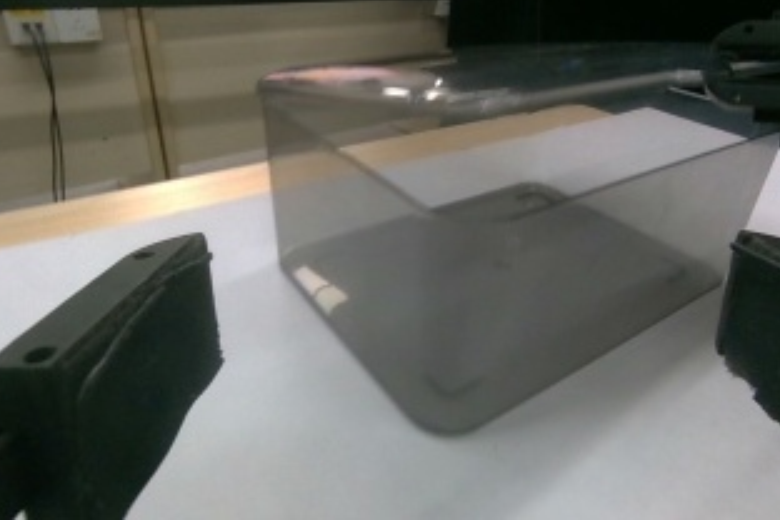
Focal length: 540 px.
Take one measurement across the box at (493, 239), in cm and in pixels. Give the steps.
True size: about 25.0 cm
Edges: (280, 261), (748, 214)
Size in pixels = sqrt((748 - 280)^2 + (261 - 214)^2) = 470 px
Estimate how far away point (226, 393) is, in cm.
22.8
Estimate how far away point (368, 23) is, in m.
1.64
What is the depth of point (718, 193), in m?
0.25
